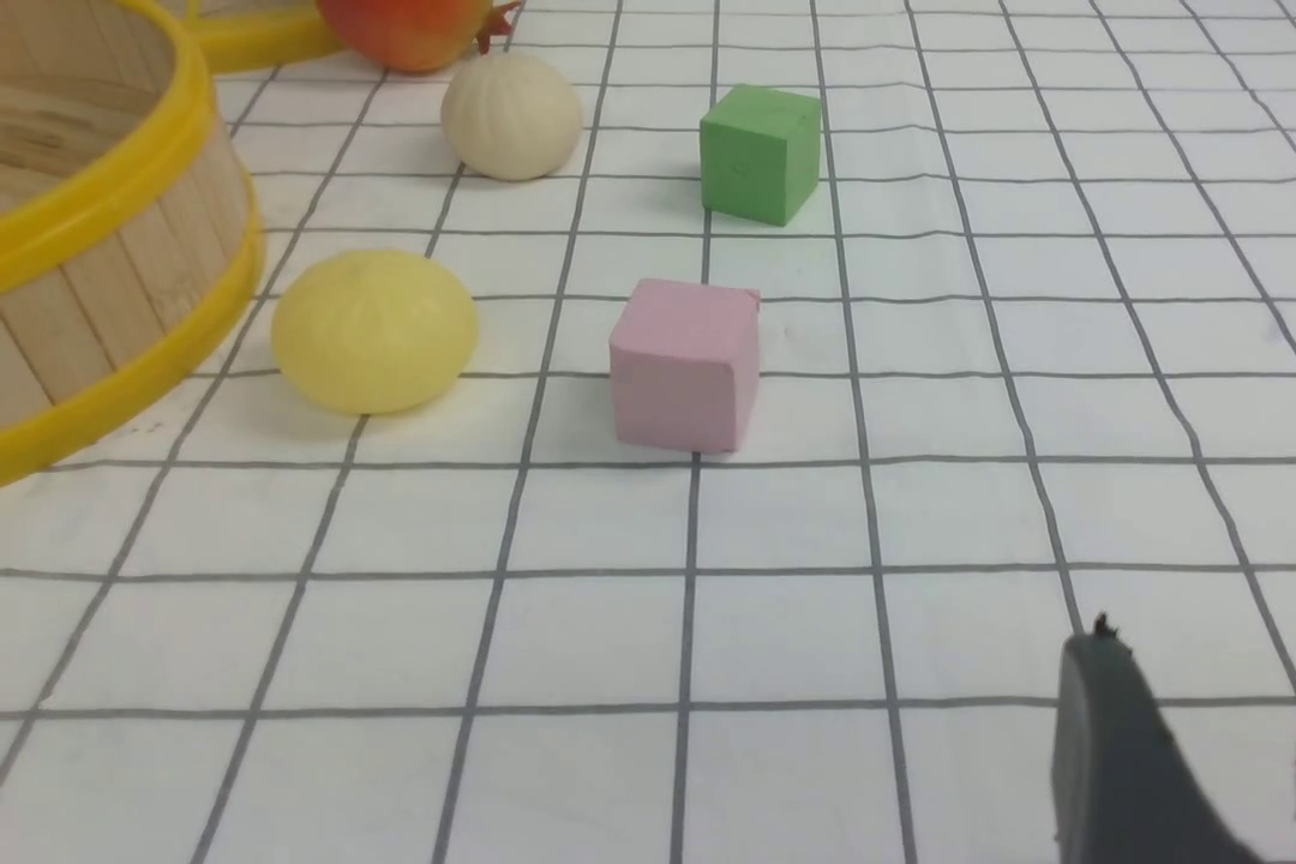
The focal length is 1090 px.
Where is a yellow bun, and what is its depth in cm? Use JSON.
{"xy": [376, 328], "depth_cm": 29.4}
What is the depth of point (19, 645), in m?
0.256
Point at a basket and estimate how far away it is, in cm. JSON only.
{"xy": [130, 223], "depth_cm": 29.5}
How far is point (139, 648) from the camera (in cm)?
25.6
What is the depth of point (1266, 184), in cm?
41.9
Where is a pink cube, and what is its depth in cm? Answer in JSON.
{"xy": [685, 331], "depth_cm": 29.2}
